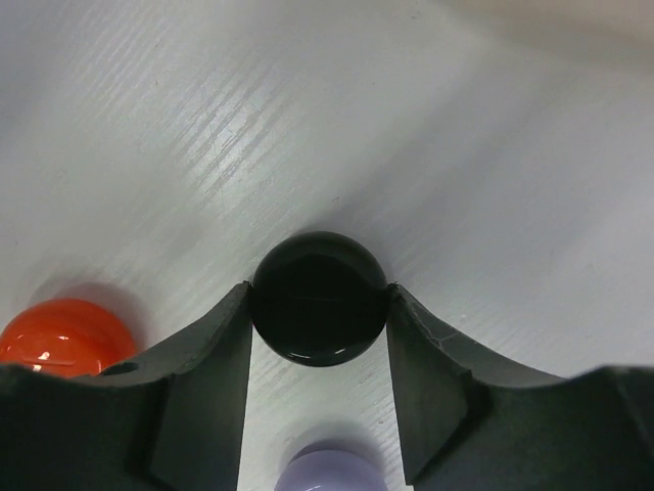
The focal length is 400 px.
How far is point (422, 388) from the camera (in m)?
0.09
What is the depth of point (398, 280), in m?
0.15
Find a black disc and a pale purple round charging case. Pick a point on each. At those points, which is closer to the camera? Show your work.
Black disc: at (319, 299), depth ~ 13.5 cm
Pale purple round charging case: at (321, 470), depth ~ 15.7 cm
Depths: 13.5 < 15.7
Closer: black disc
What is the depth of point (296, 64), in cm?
13.2
